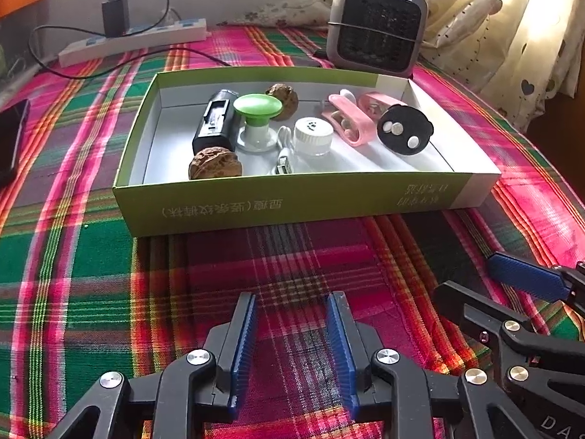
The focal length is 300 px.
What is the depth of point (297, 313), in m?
0.13
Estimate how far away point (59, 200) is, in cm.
15.2
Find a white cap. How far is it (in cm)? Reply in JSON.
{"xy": [314, 133], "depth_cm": 18.9}
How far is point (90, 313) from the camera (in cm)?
11.3
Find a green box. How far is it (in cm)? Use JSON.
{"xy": [154, 207], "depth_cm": 12.8}
